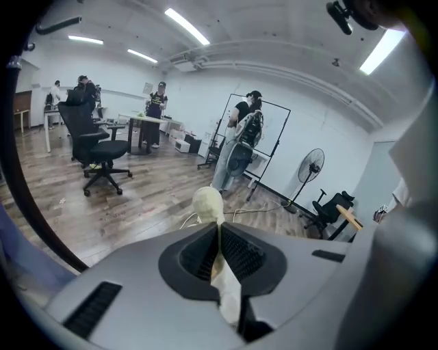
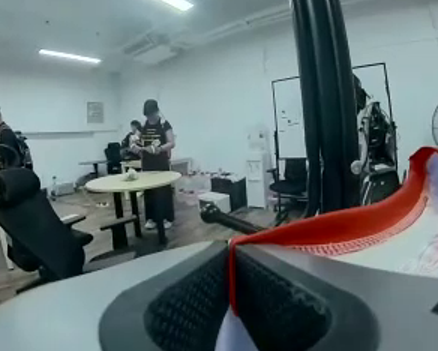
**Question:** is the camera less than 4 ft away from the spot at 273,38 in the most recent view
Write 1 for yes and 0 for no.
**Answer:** 0

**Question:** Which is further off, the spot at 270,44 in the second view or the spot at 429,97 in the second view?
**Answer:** The spot at 270,44 in the second view is the farther one.

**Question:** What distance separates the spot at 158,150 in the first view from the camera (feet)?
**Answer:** It's 7.7 ft away.

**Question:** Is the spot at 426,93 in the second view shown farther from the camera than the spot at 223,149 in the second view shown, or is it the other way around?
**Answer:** That's the spot at 223,149 in the second view shown.

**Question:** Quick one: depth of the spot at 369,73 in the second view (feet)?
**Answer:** Its depth is about 5.8 ft.

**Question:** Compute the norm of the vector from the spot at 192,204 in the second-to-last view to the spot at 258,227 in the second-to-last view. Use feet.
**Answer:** 3.0 ft or so.

